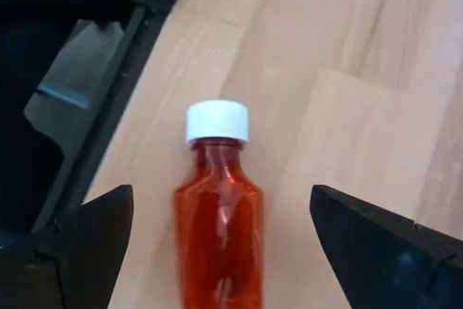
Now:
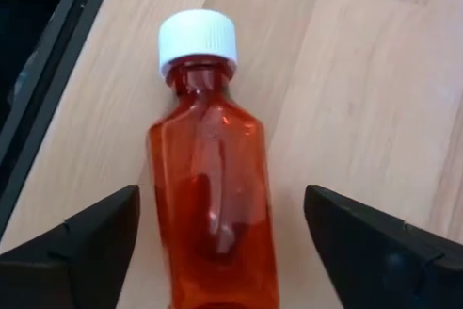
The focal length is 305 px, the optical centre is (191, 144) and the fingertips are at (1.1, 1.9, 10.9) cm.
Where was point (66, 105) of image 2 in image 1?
[107, 159]
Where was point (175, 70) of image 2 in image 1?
[197, 146]
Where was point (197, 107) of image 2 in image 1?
[212, 177]
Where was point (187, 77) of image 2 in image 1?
[207, 154]
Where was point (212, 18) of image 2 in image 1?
[228, 108]
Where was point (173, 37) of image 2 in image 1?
[197, 121]
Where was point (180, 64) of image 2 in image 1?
[201, 142]
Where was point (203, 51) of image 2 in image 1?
[220, 135]
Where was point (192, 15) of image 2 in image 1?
[213, 105]
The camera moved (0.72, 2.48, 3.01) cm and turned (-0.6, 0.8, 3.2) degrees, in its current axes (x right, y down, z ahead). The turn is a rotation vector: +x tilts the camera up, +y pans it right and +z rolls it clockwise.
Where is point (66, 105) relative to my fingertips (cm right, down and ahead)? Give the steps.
In image 1: (107, 159)
Lens distortion: small
Corrected for the turn = (107, 159) rotated by (0.6, -0.8, -3.2) degrees = (103, 161)
Parallax in y = 161 - 105 = 56 px
Pixels from centre = 161 - 144 = 17 px
Depth = (focal length × move down - pixels from centre × move ahead) / parallax = (305 × 2.48 - 17 × 3.01) / 56 = (756.4 - 51.17) / 56 = 705.23 / 56 = 12.6 cm
Right of the camera = (x - centre x) × depth / focal length = (66 - 191) × 12.6 / 305 = -5.2 cm
Down from the camera = (y - centre y) × depth / focal length = (105 - 144) × 12.6 / 305 = -1.6 cm
Offset = (right, down, depth) - fingertips = (-5.2, -1.6, 12.6) - (1.1, 1.9, 10.9) = (-6.3, -3.5, 1.7) cm
If I closed now, would that point be between the fingertips? no
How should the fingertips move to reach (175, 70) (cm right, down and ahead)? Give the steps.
In image 1: (197, 146)
Lens distortion: small
Corrected for the turn = (197, 146) rotated by (0.6, -0.8, -3.2) degrees = (193, 143)
Parallax in y = 143 - 70 = 73 px
Pixels from centre = 143 - 144 = -1 px
Depth = (focal length × move down - pixels from centre × move ahead) / parallax = (305 × 2.48 - (-1) × 3.01) / 73 = (756.4 - (-3.01)) / 73 = 759.41 / 73 = 10.4 cm
Right of the camera = (x - centre x) × depth / focal length = (175 - 191) × 10.4 / 305 = -0.5 cm
Down from the camera = (y - centre y) × depth / focal length = (70 - 144) × 10.4 / 305 = -2.5 cm
Offset = (right, down, depth) - fingertips = (-0.5, -2.5, 10.4) - (1.1, 1.9, 10.9) = (-1.6, -4.4, -0.5) cm
If I closed now, would that point be between the fingertips? no
